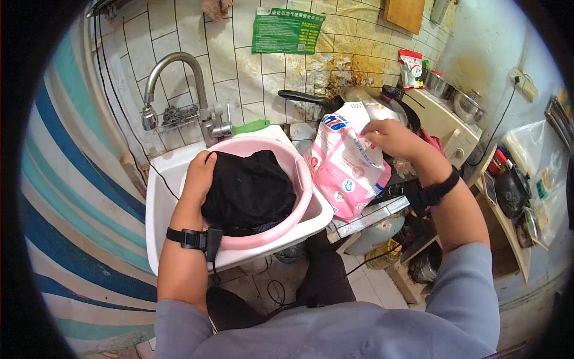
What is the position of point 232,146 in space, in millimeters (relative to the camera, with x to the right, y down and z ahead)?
(-202, -120, 508)

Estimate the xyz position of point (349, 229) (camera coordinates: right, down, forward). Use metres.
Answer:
(0.138, 0.119, 0.506)

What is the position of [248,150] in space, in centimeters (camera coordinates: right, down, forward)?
(-15.2, -10.5, 50.7)

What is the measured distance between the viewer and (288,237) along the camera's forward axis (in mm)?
399

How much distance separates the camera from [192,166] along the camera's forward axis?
1.083 feet

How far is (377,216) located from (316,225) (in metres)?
0.232

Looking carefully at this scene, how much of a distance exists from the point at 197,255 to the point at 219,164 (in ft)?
0.696

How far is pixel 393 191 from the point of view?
529mm

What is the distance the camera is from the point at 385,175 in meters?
0.375

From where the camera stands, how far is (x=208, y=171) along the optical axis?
0.340 m

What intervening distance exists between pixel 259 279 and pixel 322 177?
2.996 feet

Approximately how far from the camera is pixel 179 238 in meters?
0.273

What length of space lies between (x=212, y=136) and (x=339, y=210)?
42.7 cm

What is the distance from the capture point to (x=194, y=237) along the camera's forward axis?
0.945 feet

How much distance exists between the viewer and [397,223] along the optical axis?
2.650ft

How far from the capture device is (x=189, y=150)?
0.509 metres
